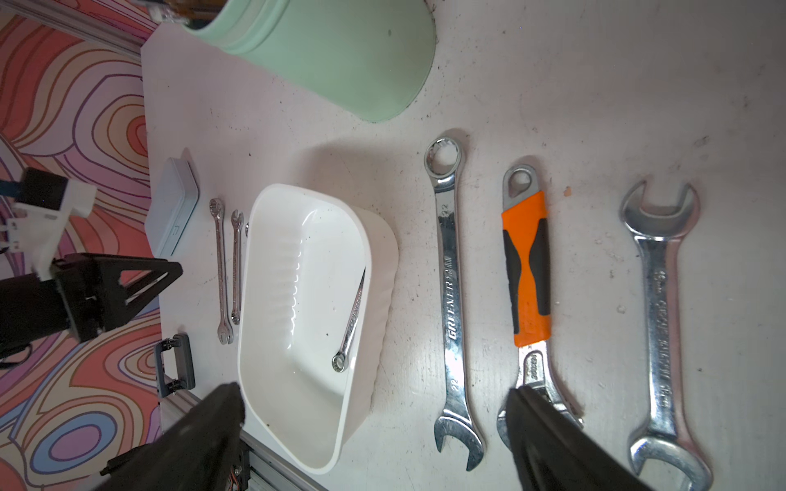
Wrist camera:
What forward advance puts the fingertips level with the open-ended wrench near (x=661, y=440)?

About 3.9 cm.

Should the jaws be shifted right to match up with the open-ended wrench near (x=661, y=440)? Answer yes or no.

Yes.

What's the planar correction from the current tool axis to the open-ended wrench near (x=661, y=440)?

Right 17.1 cm / down 8.7 cm.

